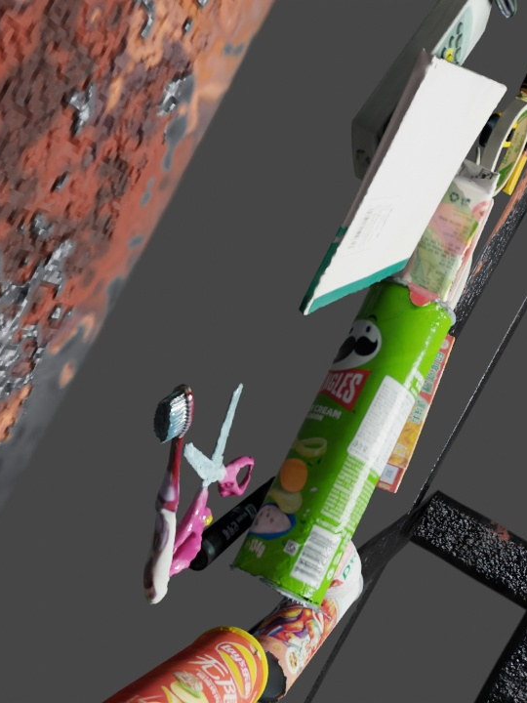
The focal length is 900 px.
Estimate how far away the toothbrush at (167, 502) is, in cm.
48.1
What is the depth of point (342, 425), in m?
0.606
